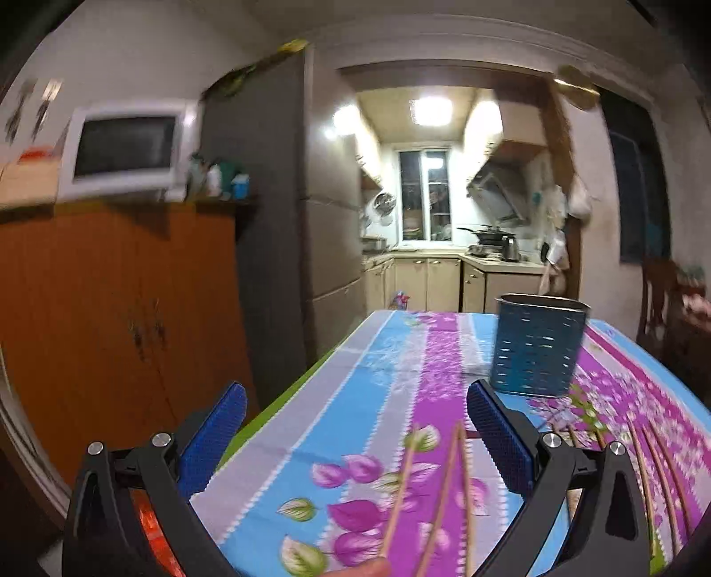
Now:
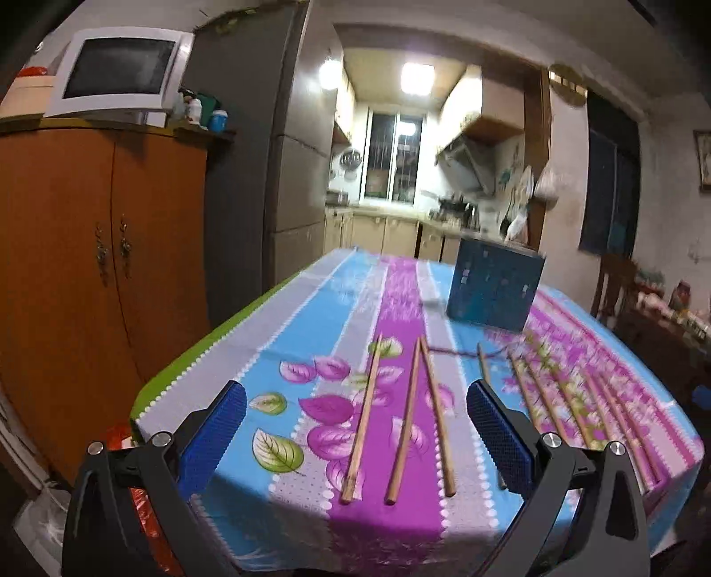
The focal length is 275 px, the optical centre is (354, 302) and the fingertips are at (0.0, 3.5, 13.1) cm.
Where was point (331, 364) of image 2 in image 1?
[363, 463]
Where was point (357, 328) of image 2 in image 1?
[393, 416]
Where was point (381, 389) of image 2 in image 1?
[412, 491]
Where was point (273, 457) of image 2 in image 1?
[299, 563]
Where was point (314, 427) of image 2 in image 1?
[341, 534]
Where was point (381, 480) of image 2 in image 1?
out of view
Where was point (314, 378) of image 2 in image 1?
[345, 482]
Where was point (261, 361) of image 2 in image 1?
[291, 462]
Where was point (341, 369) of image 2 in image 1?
[373, 469]
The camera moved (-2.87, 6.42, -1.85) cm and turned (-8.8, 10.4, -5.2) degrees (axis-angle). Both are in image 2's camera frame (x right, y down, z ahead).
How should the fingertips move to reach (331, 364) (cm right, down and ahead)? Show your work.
Same point in image 1: (363, 463)
Lens distortion: too large to triangulate
Estimated depth: about 30.3 cm
Right of the camera: about -2.5 cm
Down from the camera: about 7.0 cm
From the fingertips = (right, down, depth) - fingertips = (-2.5, 7.0, 30.3) - (0.0, 3.5, 13.1) = (-2.5, 3.5, 17.2) cm
Would the fingertips close on that exact spot? no
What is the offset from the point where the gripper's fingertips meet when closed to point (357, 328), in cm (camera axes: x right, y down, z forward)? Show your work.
Same point in image 1: (393, 416)
Lens distortion: too large to triangulate
Estimated depth: about 39.0 cm
Right of the camera = (x - centre x) * depth / focal length = (357 - 354) * 39.0 / 275 = 0.4 cm
Down from the camera = (y - centre y) * depth / focal length = (328 - 302) * 39.0 / 275 = 3.7 cm
From the fingertips = (right, down, depth) - fingertips = (0.4, 3.7, 39.0) - (0.0, 3.5, 13.1) = (0.4, 0.2, 25.9) cm
Would the fingertips close on that exact spot? no
